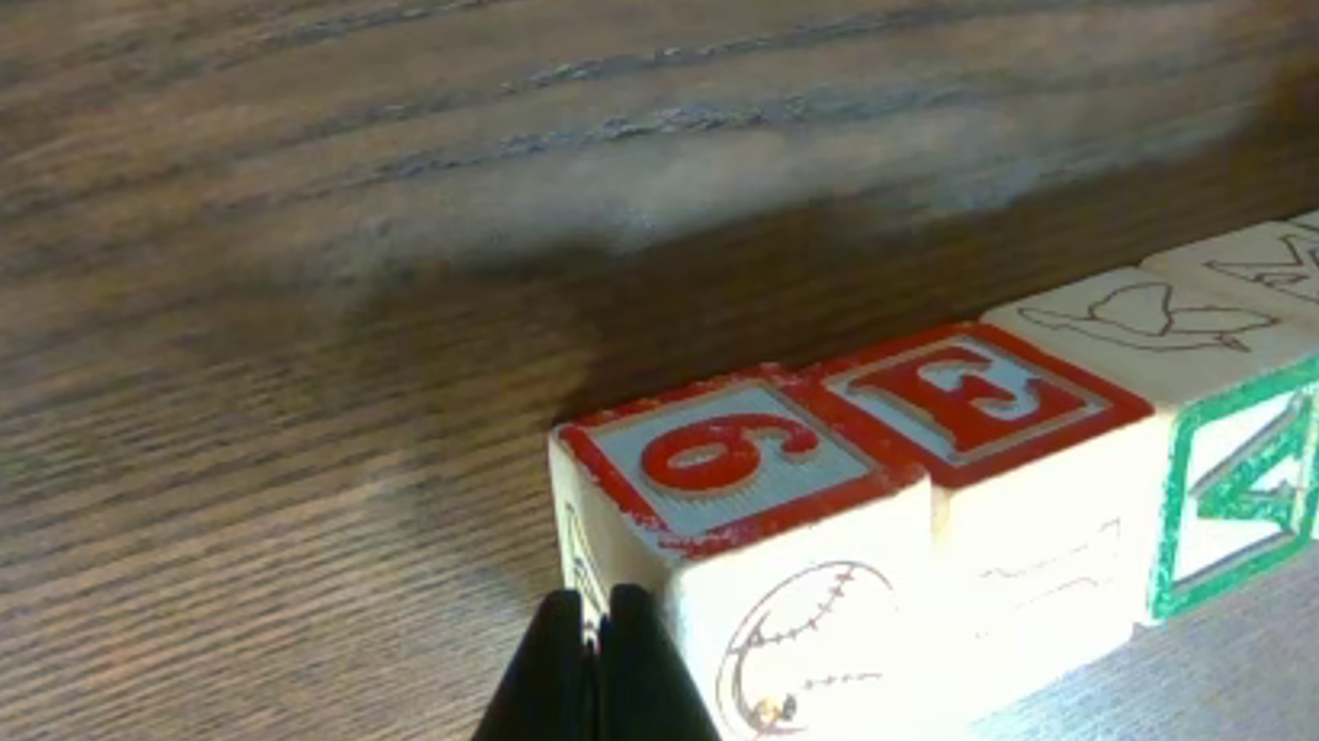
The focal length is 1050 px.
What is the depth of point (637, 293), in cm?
11.5
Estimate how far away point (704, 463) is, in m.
0.10
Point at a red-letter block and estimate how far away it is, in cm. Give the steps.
Position in the image: (957, 402)
Edges: (938, 331), (1100, 655)
Size in the image = sqrt((1100 - 938)^2 + (655 - 331)^2) = 362 px
Physical size: about 4.1 cm
Depth = focal length * physical size / size in the image = 1050 * 4.1 / 362 = 11.9 cm
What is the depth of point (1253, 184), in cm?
15.3
